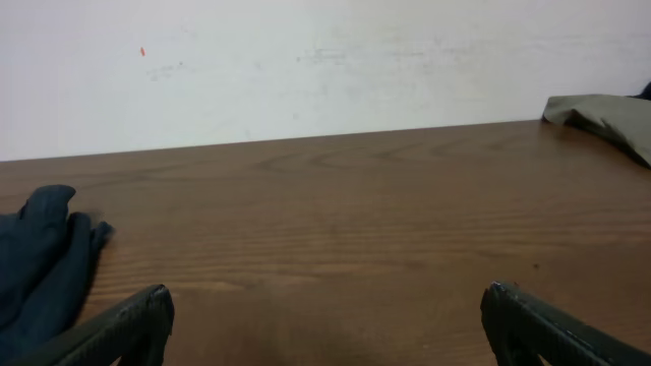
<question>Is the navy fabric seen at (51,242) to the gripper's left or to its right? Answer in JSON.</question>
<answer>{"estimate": "left"}</answer>
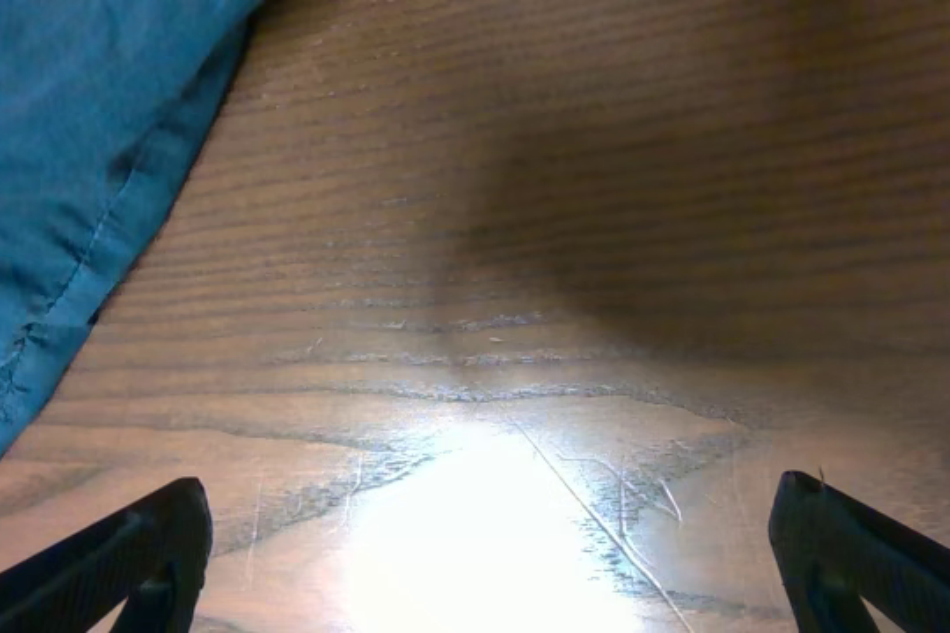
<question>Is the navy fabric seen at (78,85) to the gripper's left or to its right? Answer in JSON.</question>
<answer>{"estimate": "left"}</answer>
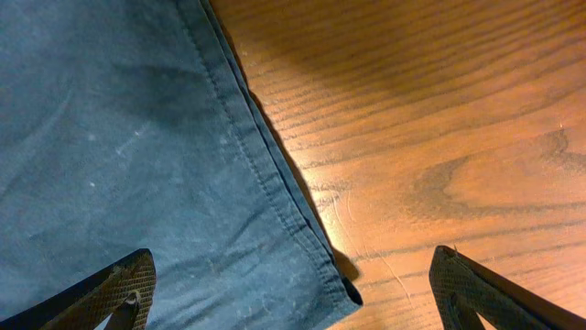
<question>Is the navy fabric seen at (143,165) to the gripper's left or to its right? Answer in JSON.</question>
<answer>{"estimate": "left"}</answer>
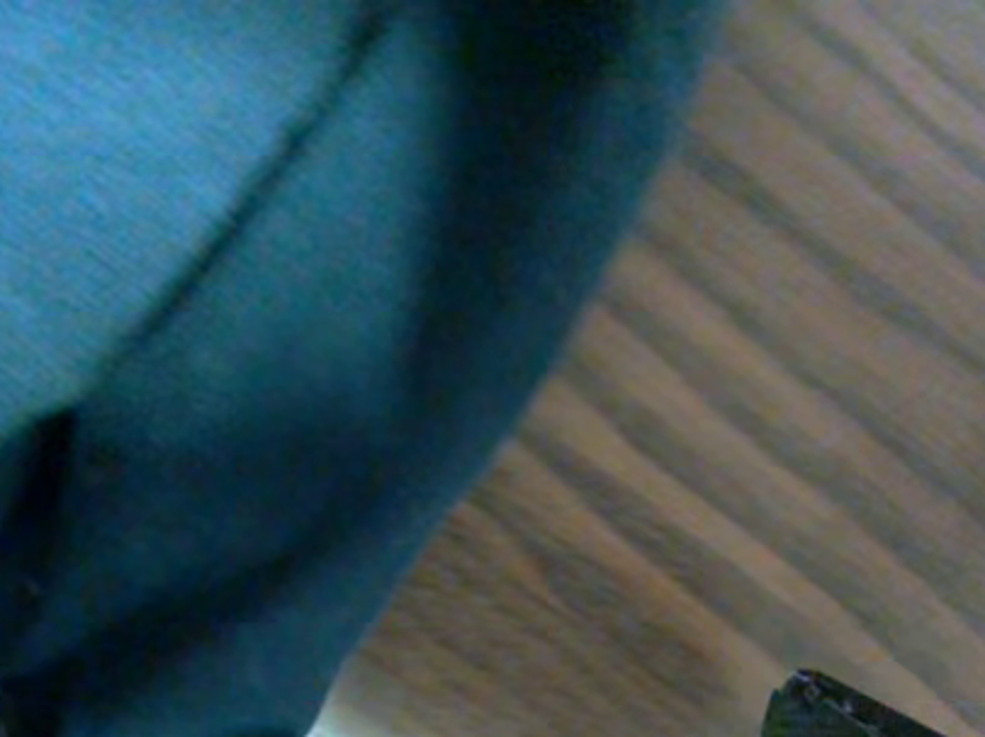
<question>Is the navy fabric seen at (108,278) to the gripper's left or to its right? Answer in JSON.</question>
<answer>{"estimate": "left"}</answer>
